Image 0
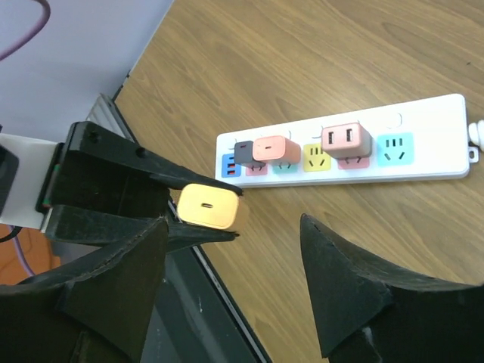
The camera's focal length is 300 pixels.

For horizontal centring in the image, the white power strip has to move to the left.
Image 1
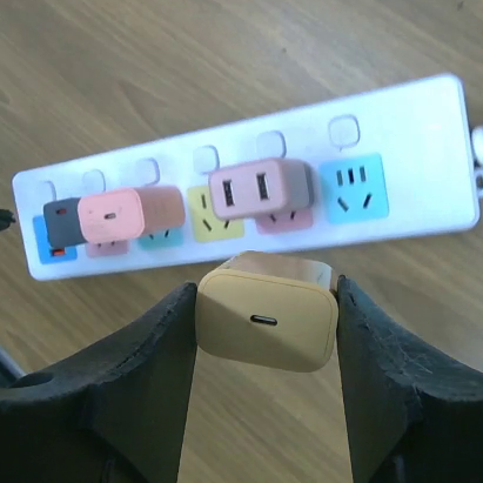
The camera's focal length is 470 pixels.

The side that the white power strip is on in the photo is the right.
